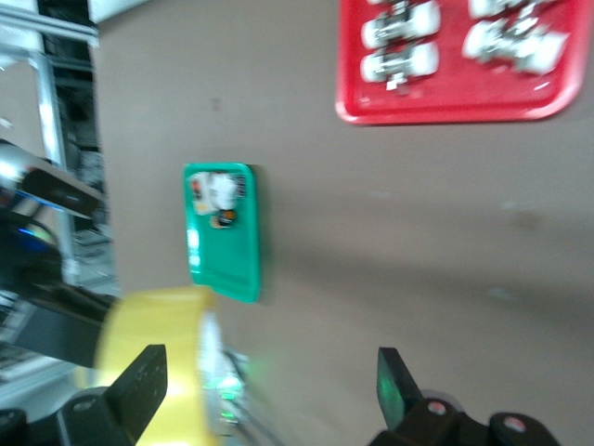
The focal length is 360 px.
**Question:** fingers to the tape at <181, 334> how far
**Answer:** My estimate: 0.066 m.

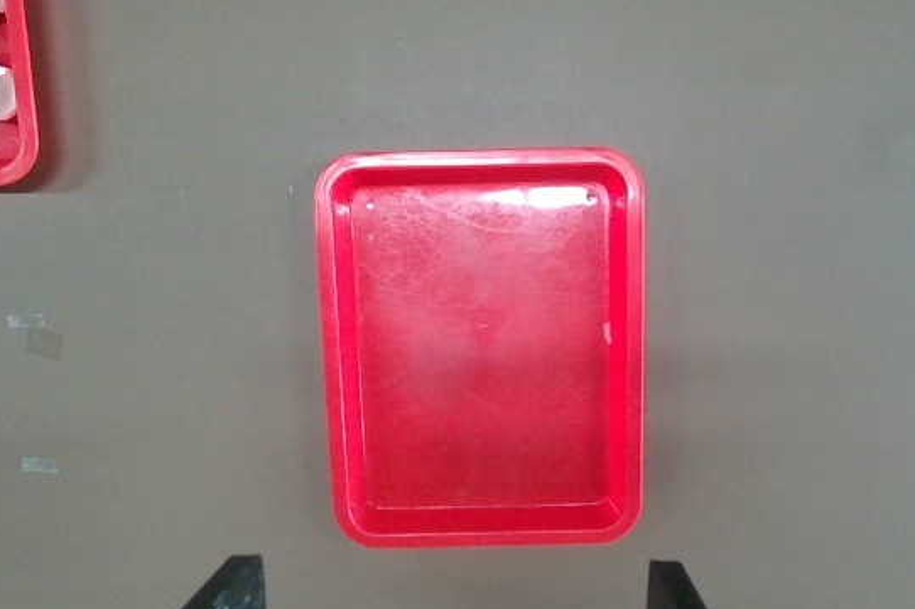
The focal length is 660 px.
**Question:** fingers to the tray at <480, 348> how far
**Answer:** My estimate: 0.408 m.

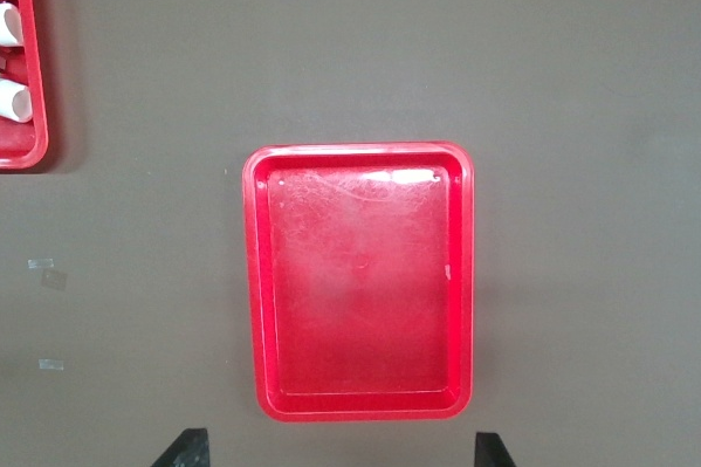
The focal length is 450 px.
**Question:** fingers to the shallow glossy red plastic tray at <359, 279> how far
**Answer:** My estimate: 0.403 m.

